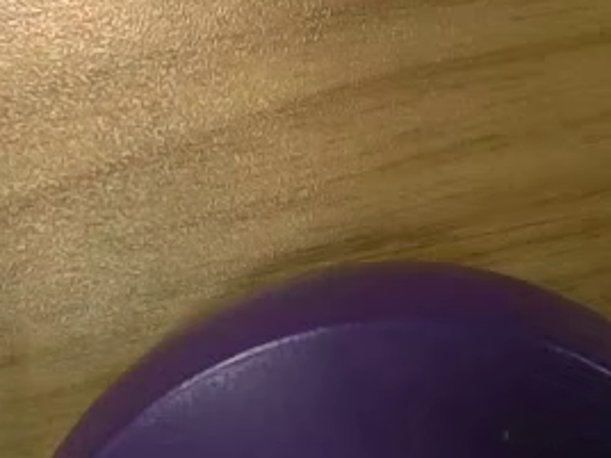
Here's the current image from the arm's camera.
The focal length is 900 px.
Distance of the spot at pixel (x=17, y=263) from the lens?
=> 9cm.
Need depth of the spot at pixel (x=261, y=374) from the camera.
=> 7cm.
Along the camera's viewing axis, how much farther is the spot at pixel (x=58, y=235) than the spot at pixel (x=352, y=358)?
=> 2cm.
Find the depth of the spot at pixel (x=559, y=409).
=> 7cm.
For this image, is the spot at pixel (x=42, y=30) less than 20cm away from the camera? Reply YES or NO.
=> YES.
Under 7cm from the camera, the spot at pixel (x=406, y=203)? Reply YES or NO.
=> NO.
